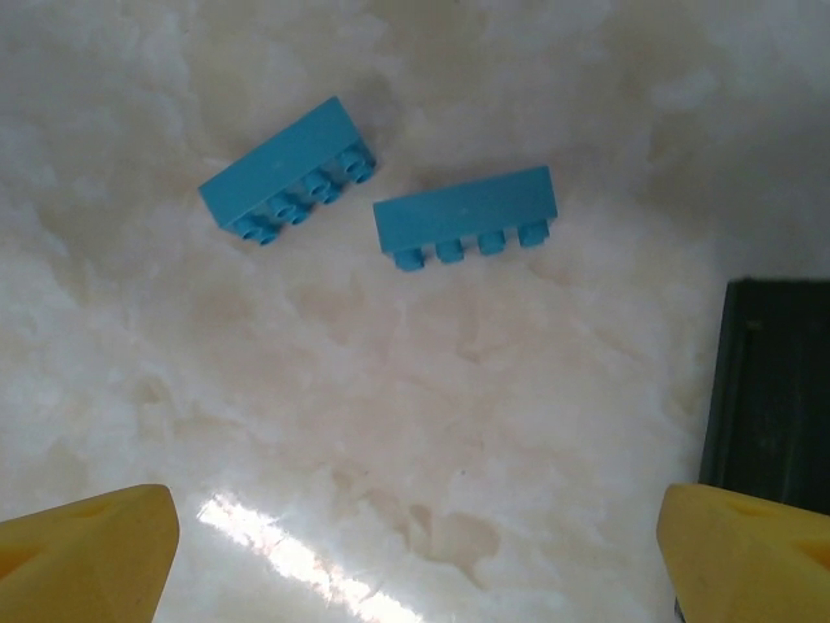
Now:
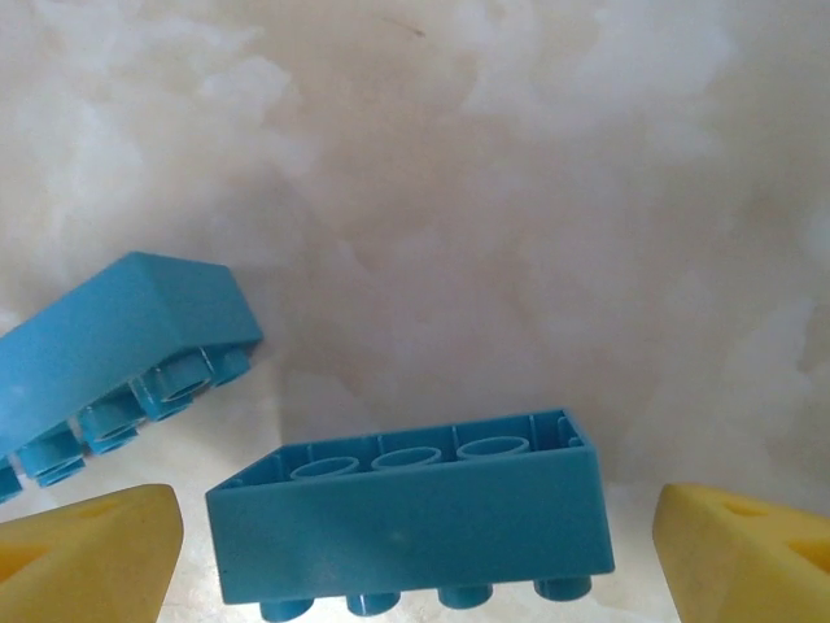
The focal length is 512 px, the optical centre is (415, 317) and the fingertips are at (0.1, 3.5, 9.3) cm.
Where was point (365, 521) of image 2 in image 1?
[448, 205]
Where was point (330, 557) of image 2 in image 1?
[433, 223]
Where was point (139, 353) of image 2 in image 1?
[334, 145]
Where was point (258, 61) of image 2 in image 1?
[370, 17]
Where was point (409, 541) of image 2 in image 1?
[469, 212]
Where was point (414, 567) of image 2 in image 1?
[471, 223]
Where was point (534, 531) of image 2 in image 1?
[522, 201]
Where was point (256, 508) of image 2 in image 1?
[397, 205]
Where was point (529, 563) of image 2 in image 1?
[521, 215]
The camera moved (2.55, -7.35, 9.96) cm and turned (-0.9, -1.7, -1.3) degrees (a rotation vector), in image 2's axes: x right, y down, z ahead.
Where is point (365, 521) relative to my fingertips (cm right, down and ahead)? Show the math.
In image 1: (448, 205)
Lens distortion: small
Without the rotation = (448, 205) rotated by (0.9, 1.7, 1.3) degrees = (466, 197)
Disparity in y = 197 - 521 = -324 px
Pixels from centre = 197 - 317 = -120 px
Depth = (focal length · move down - pixels from centre · move ahead) / disparity = (512 · (-7.35) - (-120) · 9.96) / (-324) = (-3763.2 - (-1195.2)) / (-324) = -2568 / (-324) = 7.9 cm
Right of the camera = (x - centre x) · depth / focal length = (365 - 415) · 7.9 / 512 = -0.8 cm
Down from the camera = (y - centre y) · depth / focal length = (521 - 317) · 7.9 / 512 = 3.1 cm
From the fingertips = (right, down, depth) - fingertips = (-0.8, 3.1, 7.9) - (0.1, 3.5, 9.3) = (-0.9, -0.4, -1.4) cm
Between the fingers? yes
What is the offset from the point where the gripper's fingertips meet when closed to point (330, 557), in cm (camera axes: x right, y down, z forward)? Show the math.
In image 1: (433, 223)
Lens distortion: small
Without the rotation = (433, 223) rotated by (0.9, 1.7, 1.3) degrees = (451, 215)
Disparity in y = 215 - 557 = -342 px
Pixels from centre = 215 - 317 = -102 px
Depth = (focal length · move down - pixels from centre · move ahead) / disparity = (512 · (-7.35) - (-102) · 9.96) / (-342) = (-3763.2 - (-1015.92)) / (-342) = -2747.28 / (-342) = 8.0 cm
Right of the camera = (x - centre x) · depth / focal length = (330 - 415) · 8.0 / 512 = -1.3 cm
Down from the camera = (y - centre y) · depth / focal length = (557 - 317) · 8.0 / 512 = 3.8 cm
From the fingertips = (right, down, depth) - fingertips = (-1.3, 3.8, 8.0) - (0.1, 3.5, 9.3) = (-1.4, 0.3, -1.3) cm
Between the fingers? yes
